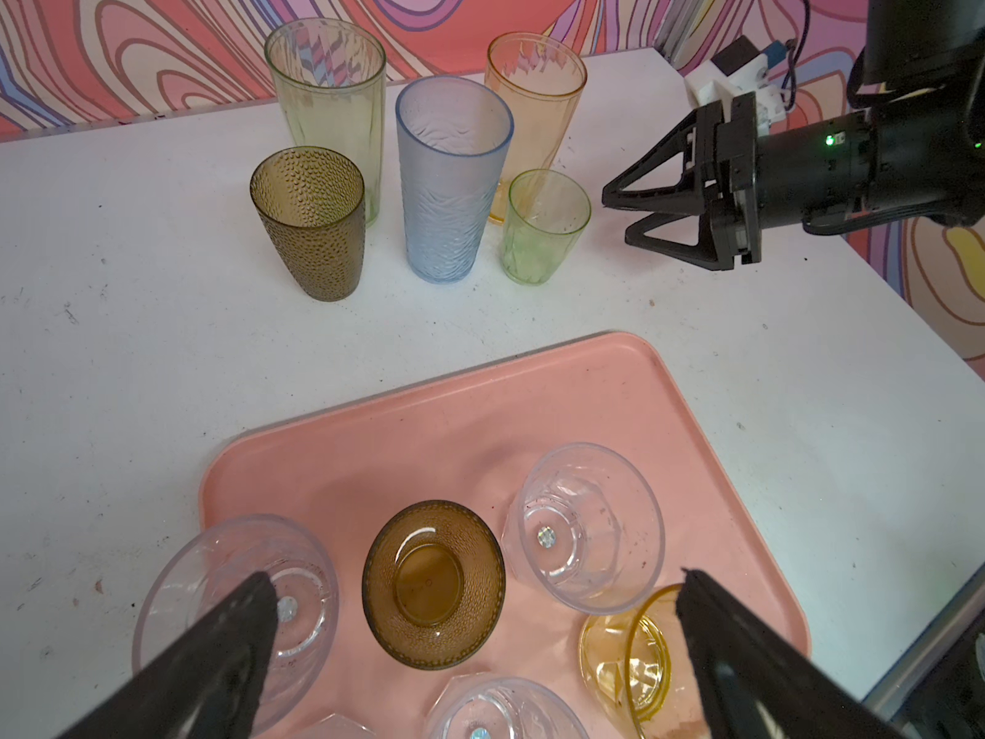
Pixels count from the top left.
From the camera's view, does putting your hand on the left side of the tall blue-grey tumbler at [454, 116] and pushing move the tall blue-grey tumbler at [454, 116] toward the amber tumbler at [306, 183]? no
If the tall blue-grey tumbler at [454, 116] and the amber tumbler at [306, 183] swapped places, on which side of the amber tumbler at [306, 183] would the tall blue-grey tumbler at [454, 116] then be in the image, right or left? left
